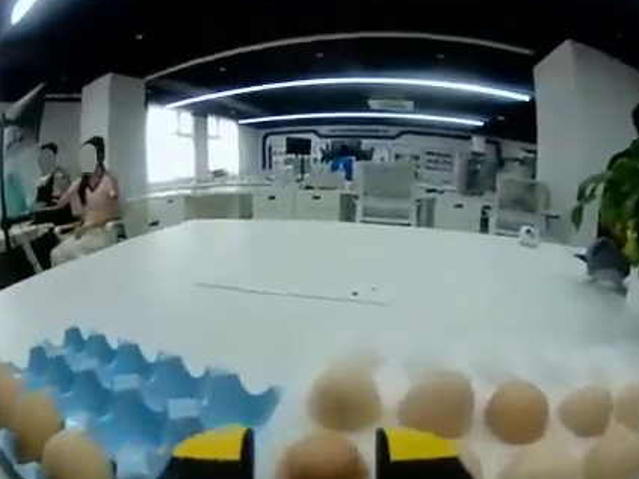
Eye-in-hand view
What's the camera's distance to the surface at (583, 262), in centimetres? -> 61.5 cm
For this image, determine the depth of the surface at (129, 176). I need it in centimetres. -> 381.3 cm
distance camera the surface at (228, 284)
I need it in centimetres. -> 44.6 cm
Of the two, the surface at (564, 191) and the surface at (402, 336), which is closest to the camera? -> the surface at (402, 336)
